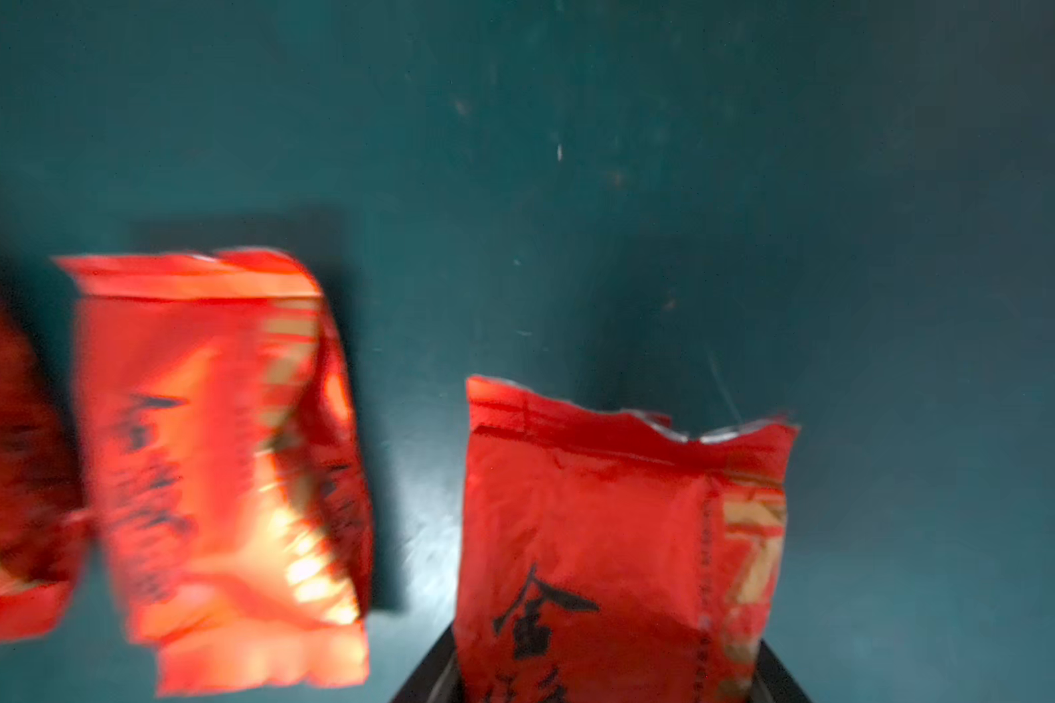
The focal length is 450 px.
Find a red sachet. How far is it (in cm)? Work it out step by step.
Position in the image: (656, 654)
Edge pixels: (459, 584), (766, 620)
Apparent span = √((766 - 459)² + (620 - 584)²) = 309 px
Actual span ≈ 4.6 cm
Distance from the camera = focal length × actual span / apparent span = 450 × 4.6 / 309 = 6.7 cm
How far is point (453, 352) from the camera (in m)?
0.122
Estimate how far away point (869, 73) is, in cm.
11.2
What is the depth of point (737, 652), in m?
0.065
